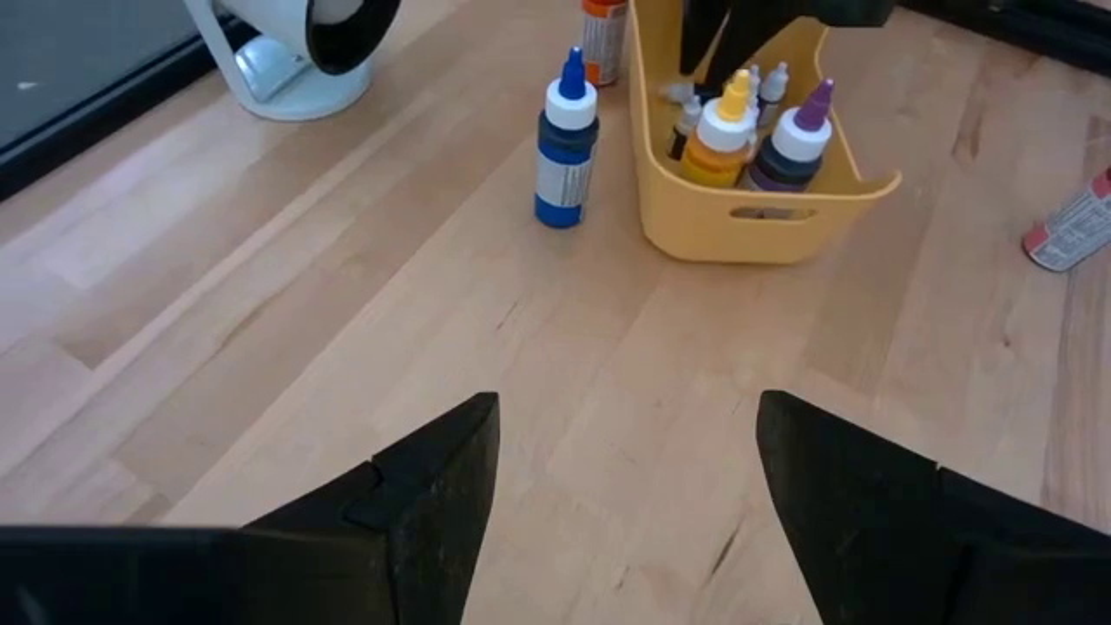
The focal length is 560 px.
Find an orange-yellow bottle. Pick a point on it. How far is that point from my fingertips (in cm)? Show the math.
Where the fingertips would meet: at (612, 416), depth ≈ 11.0 cm
Orange-yellow bottle: at (719, 144), depth ≈ 31.3 cm
Ahead = object depth − fingertip depth = 31.3 − 11.0 = 20.3 cm
Right of the fingertips ≈ 7.8 cm
Down from the fingertips ≈ -11.6 cm
Distance = √(ahead² + right² + down²) = √(20.3² + 7.8² + (-11.6)²) = 24.6 cm
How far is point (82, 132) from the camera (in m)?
0.373
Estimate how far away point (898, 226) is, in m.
0.393
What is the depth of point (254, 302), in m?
0.328
